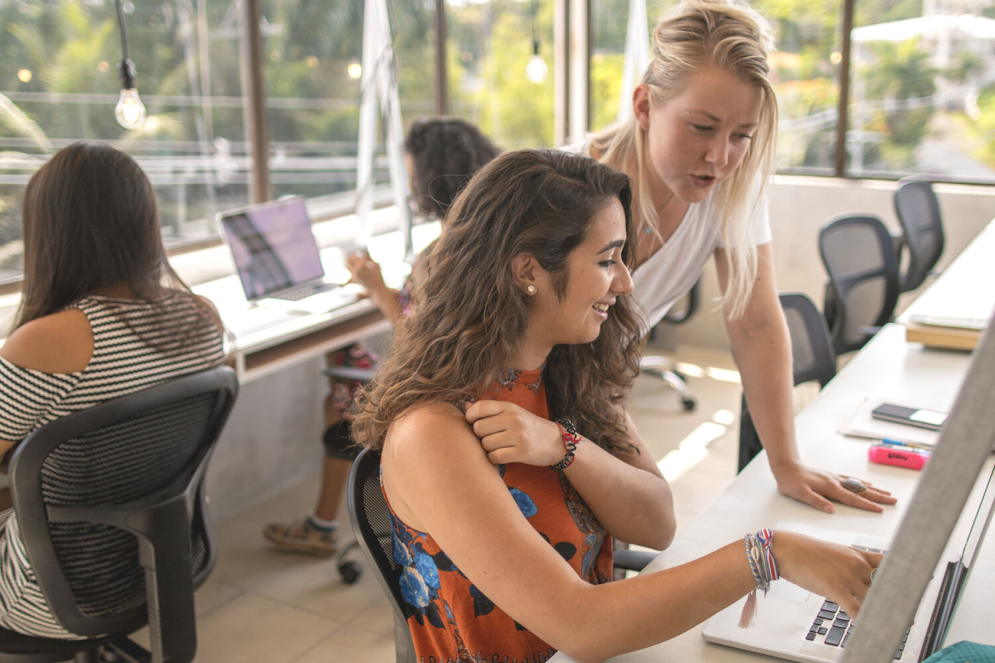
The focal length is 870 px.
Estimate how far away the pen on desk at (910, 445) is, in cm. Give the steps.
Edges: (881, 440), (932, 448)
Actual span parallel to the image plane: about 9.8 cm
Apparent span = sqrt((932 - 881)^2 + (448 - 440)^2) = 52 px
Depth = focal length * actual span / apparent span = 870 * 9.8 / 52 = 164.0 cm
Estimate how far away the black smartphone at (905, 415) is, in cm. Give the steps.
Edges: (874, 408), (944, 422)
Actual span parallel to the image plane: about 14.8 cm
Apparent span = sqrt((944 - 874)^2 + (422 - 408)^2) = 71 px
Depth = focal length * actual span / apparent span = 870 * 14.8 / 71 = 181.4 cm
